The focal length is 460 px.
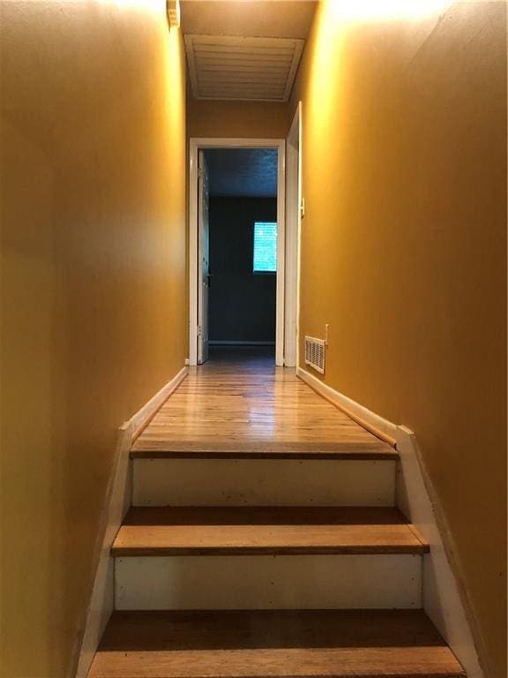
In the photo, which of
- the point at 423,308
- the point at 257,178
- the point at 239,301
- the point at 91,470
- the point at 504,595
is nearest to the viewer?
the point at 504,595

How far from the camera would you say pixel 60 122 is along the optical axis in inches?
36.5

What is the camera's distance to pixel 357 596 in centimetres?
130

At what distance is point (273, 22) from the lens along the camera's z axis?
317cm

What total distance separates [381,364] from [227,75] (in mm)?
3237

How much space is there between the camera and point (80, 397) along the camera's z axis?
41.3 inches

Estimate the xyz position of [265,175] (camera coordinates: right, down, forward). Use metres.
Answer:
(0.17, -2.39, 6.75)

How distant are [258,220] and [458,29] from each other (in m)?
7.16

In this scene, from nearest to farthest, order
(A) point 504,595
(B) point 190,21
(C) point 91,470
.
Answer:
1. (A) point 504,595
2. (C) point 91,470
3. (B) point 190,21

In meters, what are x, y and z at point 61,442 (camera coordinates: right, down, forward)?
(-0.39, 0.21, 0.93)

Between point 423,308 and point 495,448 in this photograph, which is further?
point 423,308

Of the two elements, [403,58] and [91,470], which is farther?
[403,58]

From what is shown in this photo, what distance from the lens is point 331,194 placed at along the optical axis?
8.37 feet

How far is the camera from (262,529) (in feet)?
4.44

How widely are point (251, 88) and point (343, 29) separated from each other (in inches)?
77.9

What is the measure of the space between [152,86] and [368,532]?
77.8 inches

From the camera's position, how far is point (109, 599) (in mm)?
1236

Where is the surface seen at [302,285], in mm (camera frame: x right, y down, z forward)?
(373, -414, 3582)

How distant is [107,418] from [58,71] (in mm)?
840

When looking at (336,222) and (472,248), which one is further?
(336,222)

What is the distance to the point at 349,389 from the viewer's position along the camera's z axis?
85.0 inches

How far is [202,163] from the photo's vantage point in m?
4.41

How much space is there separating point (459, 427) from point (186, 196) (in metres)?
3.49
